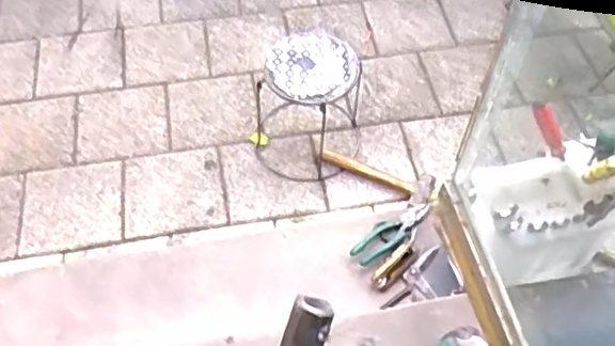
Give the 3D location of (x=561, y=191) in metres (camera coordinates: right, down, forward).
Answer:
(0.398, 0.029, 0.961)

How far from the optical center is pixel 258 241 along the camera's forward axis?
1.265m

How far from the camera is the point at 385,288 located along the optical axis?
118.3 cm

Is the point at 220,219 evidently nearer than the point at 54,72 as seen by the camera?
Yes

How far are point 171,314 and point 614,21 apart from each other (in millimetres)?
1474

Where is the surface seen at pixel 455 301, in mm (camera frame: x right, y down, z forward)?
(249, 217, 1031)

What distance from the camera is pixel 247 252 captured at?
4.117 ft

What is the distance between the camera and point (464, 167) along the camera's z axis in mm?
834

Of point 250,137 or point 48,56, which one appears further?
point 48,56

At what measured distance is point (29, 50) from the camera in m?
1.843

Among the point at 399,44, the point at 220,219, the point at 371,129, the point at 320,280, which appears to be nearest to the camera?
the point at 320,280

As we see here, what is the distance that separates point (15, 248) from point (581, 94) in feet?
5.057

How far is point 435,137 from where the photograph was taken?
1.664m

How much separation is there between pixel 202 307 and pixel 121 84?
86.4 centimetres

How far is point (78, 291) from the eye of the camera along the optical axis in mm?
1191

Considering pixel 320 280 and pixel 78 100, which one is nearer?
pixel 320 280

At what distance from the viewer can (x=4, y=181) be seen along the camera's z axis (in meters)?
1.559

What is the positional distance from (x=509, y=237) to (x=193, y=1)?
1.428m

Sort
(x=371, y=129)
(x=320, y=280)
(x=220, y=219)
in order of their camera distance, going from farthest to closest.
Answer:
(x=371, y=129), (x=220, y=219), (x=320, y=280)

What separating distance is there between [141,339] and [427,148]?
878 millimetres

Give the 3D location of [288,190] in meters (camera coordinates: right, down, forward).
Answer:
(-0.048, 0.045, 1.558)

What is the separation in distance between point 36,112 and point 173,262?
2.445 feet

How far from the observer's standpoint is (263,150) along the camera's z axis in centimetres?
163.0
